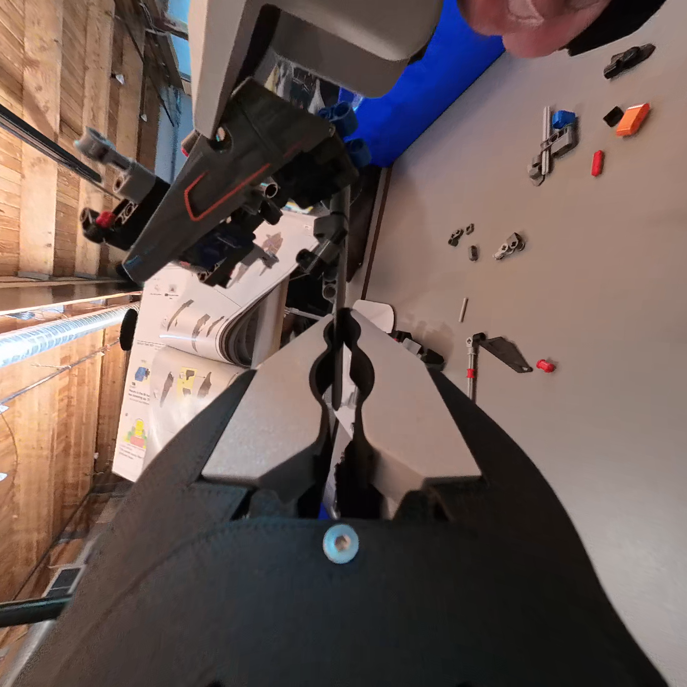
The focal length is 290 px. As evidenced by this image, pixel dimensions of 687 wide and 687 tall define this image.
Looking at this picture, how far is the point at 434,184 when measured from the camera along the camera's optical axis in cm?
36.4

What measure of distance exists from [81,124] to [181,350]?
240.15 inches

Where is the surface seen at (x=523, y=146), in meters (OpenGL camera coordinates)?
(0.155, 0.170, -0.249)

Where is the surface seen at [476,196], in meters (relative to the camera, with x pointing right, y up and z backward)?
(0.136, 0.150, -0.293)

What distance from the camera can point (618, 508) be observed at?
0.520 ft

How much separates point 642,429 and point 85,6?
6974 millimetres

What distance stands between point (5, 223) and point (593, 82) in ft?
16.690

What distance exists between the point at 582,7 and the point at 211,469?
0.171 m

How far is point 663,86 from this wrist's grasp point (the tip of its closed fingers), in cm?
22.7

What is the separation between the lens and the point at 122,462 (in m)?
0.497

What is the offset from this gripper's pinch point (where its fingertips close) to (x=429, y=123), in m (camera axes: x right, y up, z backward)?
(0.116, 0.281, -0.236)

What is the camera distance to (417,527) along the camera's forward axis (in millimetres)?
51

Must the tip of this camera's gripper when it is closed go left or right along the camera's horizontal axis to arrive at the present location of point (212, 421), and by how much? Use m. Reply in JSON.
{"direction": "left", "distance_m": 0.035}

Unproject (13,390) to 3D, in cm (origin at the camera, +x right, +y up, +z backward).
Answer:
(-403.8, -57.2, -353.0)

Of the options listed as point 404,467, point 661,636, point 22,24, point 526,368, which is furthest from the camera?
point 22,24

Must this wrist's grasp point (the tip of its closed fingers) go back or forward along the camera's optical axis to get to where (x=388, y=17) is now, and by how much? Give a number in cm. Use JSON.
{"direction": "back", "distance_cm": 7.2}

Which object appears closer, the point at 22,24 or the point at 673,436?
the point at 673,436

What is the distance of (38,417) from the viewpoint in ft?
12.634

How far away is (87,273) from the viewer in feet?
15.467

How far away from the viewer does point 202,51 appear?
0.079 metres

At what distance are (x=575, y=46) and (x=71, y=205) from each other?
20.378 ft

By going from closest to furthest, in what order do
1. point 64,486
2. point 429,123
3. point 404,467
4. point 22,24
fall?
1. point 404,467
2. point 429,123
3. point 22,24
4. point 64,486

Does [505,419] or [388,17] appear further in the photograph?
[505,419]

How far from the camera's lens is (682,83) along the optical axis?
15.8cm

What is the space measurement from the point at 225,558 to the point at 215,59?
0.394ft

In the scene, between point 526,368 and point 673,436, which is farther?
point 526,368

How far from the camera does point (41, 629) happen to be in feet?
11.518
